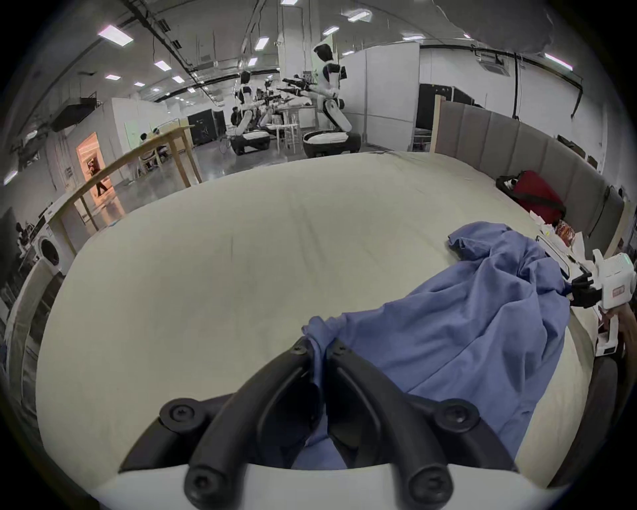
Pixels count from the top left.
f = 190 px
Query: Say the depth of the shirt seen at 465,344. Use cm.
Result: 13.8 centimetres
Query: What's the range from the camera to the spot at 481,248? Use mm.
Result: 225 millimetres
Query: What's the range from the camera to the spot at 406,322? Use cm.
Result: 16.1 centimetres
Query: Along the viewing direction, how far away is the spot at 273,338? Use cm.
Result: 18.9 centimetres
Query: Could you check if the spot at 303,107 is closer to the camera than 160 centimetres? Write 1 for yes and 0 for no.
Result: 0
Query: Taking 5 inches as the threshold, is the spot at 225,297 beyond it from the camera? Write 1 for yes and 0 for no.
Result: 1
